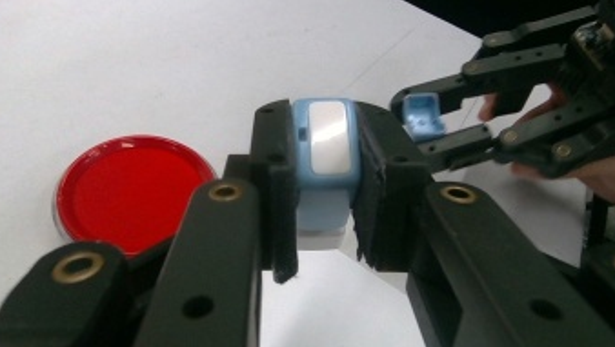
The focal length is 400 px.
Question: Which is nearer to the camera, would you say: the cap at (423, 115) or the pale grey glossy panel at (324, 160)?
Answer: the pale grey glossy panel

Question: So how far away from us is point (193, 186) in this picture (centimeters)? Roughly is fine.
Answer: 21 cm

Question: What depth would a depth sensor at the camera report for point (339, 295) (centimeters)? Roughly is fine.
Answer: 20 cm

Question: Point (75, 258) and point (272, 322): which is further from the camera?
Answer: point (272, 322)

Question: Tell me the distance between the camera and point (8, 193). [centimeters] Roughly is fine.
Answer: 19 cm

Question: Camera-to-point (0, 131) range (centimeters)? Roughly is fine.
Answer: 21 cm

Question: What's the z-distance of point (457, 337) from the camera (centimeters)? Roughly is fine.
Answer: 6 cm

